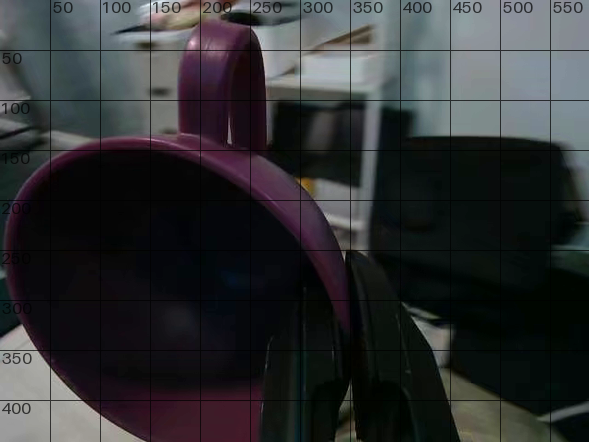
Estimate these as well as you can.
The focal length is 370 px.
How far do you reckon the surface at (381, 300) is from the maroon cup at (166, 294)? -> about 8.5cm
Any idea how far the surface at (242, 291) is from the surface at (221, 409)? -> about 4.3cm
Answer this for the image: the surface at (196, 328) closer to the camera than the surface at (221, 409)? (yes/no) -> no
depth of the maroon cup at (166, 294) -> about 13.4cm
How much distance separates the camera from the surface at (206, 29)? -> about 9.2cm
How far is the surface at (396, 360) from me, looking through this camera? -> about 6.7cm
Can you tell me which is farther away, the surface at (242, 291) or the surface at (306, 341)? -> the surface at (242, 291)
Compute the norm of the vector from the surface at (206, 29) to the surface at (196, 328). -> about 9.8cm
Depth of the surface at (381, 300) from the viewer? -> about 7.9cm
